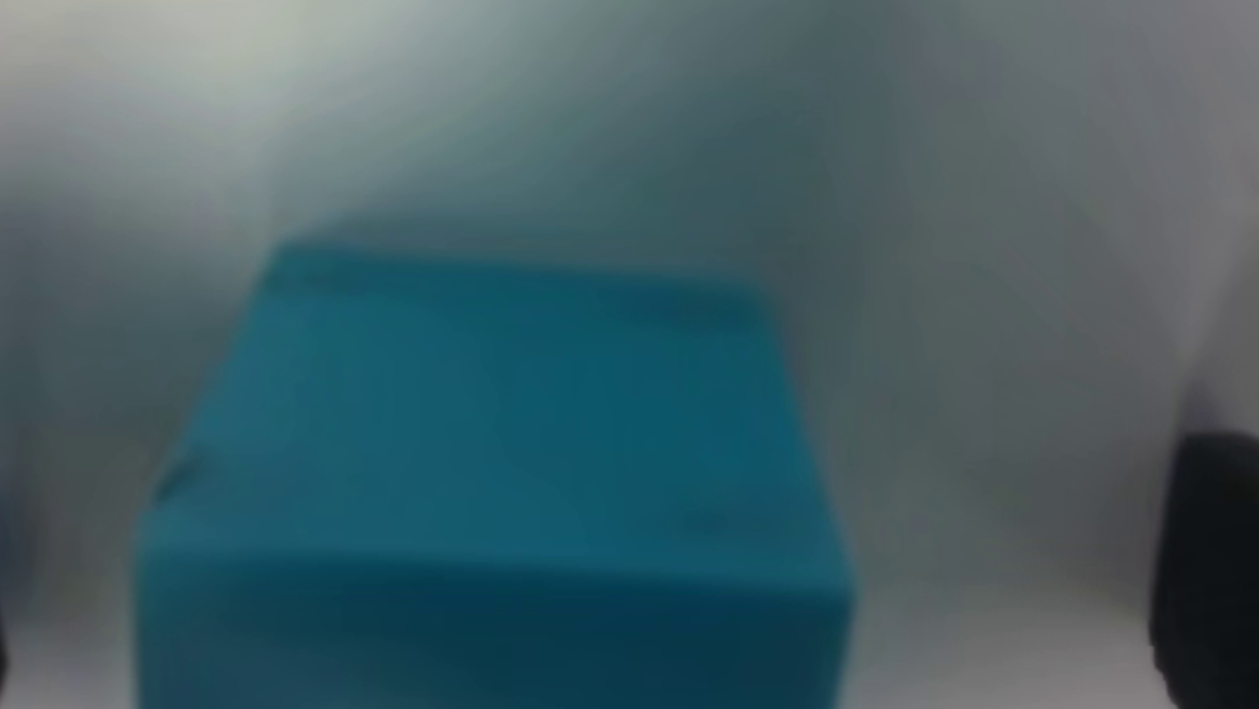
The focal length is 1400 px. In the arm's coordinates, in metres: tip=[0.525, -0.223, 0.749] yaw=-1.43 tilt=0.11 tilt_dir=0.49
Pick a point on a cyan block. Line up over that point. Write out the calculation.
Cyan block: pixel (397, 523)
Going straight down, the gripper lands at: (562, 530)
Error right in the picture ≈ -0.011 m
Error up in the picture ≈ 0.013 m
Picture right, in the arm's axes = (cos(yaw), sin(yaw)) = (cos(-1.43), sin(-1.43)) = (0.140, -0.990)
Picture up, in the arm's axes = (-sin(yaw), cos(yaw)) = (0.990, 0.140)
Move = error right * picture right + error up * picture up = -0.011 * (0.140, -0.990) + 0.013 * (0.990, 0.140) = (0.011, 0.013) m
Target = tip + move = (0.525, -0.223) + (0.011, 0.013) = (0.536, -0.210) m
Distance to move = sqrt(0.011^2 + 0.013^2) = 0.017 m
Lined up before the move (within 0.02 m)? 0.017 < 0.02, so yes
